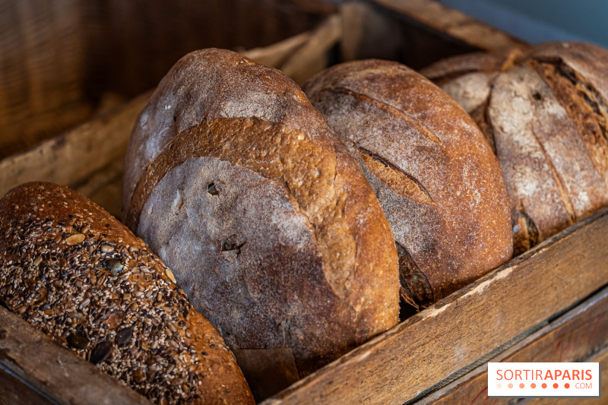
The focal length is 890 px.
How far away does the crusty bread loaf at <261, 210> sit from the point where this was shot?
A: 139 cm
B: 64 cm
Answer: B: 64 cm
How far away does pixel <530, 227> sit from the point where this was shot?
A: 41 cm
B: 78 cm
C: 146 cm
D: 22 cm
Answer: B: 78 cm
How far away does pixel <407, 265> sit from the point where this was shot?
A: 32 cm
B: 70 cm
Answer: B: 70 cm
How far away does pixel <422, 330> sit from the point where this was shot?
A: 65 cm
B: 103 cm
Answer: A: 65 cm
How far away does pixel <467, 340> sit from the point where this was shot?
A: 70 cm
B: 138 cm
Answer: A: 70 cm
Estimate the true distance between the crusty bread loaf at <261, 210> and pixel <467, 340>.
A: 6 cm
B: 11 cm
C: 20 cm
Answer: C: 20 cm
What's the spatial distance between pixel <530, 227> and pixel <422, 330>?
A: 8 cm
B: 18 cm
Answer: B: 18 cm
